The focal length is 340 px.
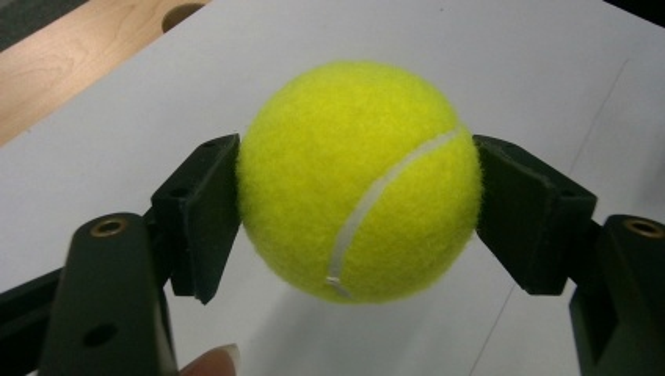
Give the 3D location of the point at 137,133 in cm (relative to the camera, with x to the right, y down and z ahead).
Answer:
(-12.8, -3.6, 22.1)

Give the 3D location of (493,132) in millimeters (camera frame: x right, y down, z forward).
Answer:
(116, -40, 244)

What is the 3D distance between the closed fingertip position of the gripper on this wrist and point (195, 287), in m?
0.055

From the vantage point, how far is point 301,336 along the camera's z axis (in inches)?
7.01

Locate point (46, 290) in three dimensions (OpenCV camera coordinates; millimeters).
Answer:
(-53, 19, 63)

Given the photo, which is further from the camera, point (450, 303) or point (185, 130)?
point (185, 130)

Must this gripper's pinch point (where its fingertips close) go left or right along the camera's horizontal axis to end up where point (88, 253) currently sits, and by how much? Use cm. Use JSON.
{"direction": "left", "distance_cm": 4.9}

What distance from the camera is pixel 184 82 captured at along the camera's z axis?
0.791 ft

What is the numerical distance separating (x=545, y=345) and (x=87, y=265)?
0.713ft

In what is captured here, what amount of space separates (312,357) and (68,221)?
0.520 feet

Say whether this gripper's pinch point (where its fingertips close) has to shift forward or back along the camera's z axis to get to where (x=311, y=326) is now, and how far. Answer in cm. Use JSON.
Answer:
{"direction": "forward", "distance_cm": 7.3}

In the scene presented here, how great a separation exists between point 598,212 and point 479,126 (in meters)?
0.095

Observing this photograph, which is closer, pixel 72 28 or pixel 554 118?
pixel 554 118

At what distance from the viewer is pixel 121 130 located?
0.727 ft

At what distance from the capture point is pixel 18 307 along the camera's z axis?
0.063 meters

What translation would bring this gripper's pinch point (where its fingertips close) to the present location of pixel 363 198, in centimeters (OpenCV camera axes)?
(0.1, 0.7, -4.3)

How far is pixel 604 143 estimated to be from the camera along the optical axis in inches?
9.77

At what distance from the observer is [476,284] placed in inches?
7.77

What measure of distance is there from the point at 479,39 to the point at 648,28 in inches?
6.41

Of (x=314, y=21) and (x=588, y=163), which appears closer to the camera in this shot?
(x=588, y=163)

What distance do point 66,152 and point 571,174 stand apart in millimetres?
334

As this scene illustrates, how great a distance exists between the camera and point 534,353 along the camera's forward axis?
0.604ft

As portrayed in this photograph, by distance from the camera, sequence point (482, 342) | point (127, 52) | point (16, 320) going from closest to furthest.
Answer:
point (16, 320) < point (482, 342) < point (127, 52)

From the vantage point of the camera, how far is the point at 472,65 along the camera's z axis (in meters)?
0.271

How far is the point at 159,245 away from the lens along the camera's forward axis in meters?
0.071

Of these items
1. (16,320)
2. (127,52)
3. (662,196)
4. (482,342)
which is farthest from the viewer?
(127,52)

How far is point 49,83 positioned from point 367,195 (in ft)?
1.026
